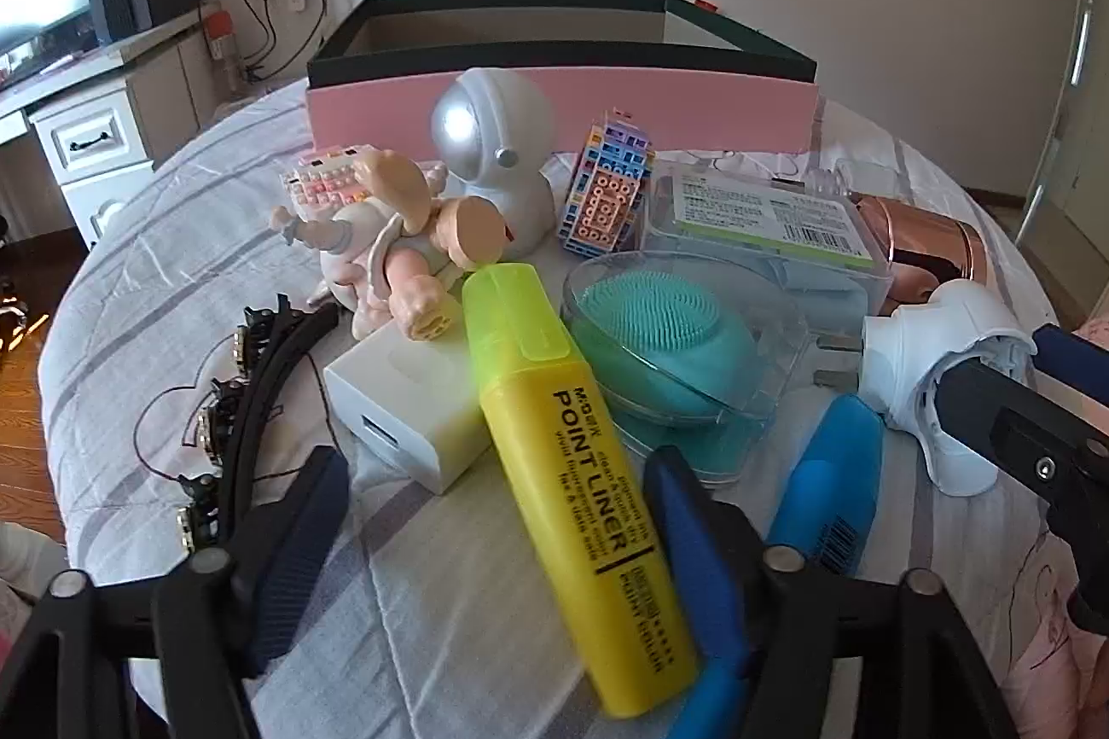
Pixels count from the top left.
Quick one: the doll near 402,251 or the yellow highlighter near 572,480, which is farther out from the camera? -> The doll.
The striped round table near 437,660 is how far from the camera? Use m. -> 0.089 meters.
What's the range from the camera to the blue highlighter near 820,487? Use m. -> 0.096 meters.
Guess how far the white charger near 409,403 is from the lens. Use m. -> 0.116 meters.
